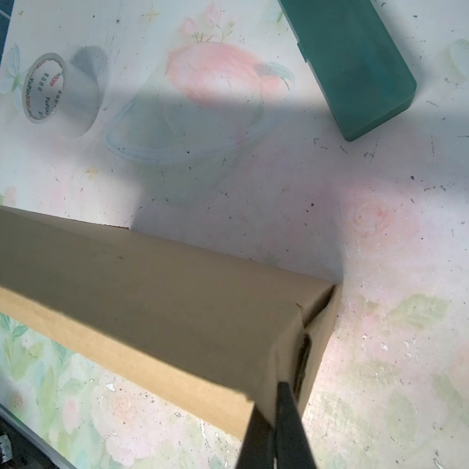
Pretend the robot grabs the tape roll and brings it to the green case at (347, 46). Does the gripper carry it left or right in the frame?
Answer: right
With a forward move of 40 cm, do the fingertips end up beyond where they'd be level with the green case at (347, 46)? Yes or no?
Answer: Yes
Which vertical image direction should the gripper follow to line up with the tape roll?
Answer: up
